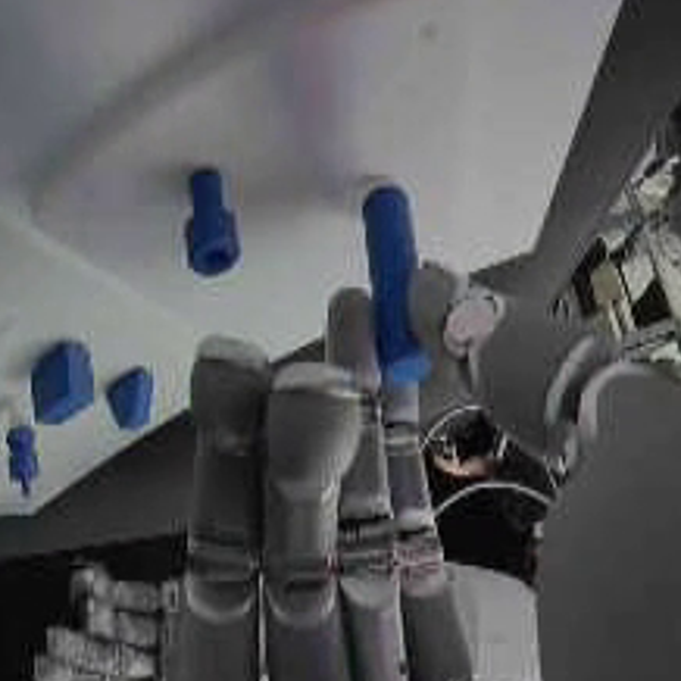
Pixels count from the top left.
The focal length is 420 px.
Q: Which is at less depth: the spot at pixel x=526, y=195 or the blue peg at x=392, y=279?
A: blue peg at x=392, y=279
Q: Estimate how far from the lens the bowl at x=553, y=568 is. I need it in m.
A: Can't see any bowl
